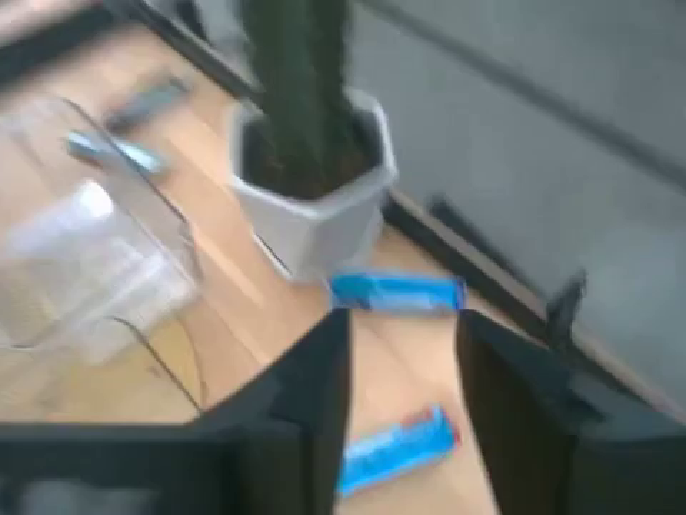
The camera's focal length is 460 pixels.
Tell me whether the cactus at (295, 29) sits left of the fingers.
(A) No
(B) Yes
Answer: B
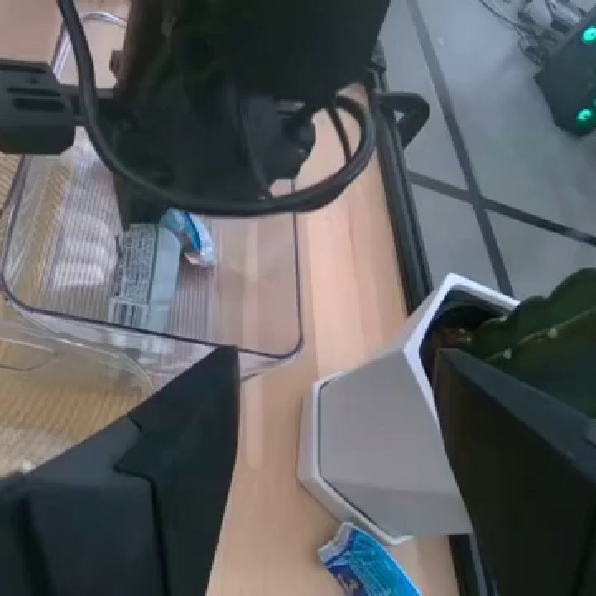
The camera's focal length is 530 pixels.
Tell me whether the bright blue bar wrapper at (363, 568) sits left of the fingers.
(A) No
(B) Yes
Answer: A
